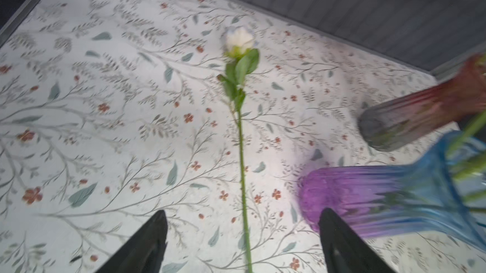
### Which of the white rose at (238, 37) or the blue vase has the larger y coordinate if y increases upward in the image?
A. the white rose
B. the blue vase
A. the white rose

### Supposing the image were spun a quarter turn four times, would the white rose at (238, 37) lie to the left or right of the blue vase?
A. right
B. left
B. left

### Trimming the picture from its left side, which would disappear sooner: the white rose at (238, 37) or the blue vase?
A. the blue vase
B. the white rose
B. the white rose

### Raising the minimum range of a depth filter until one of the blue vase or the white rose at (238, 37) is dropped, which goes first?
A. the white rose
B. the blue vase
B. the blue vase

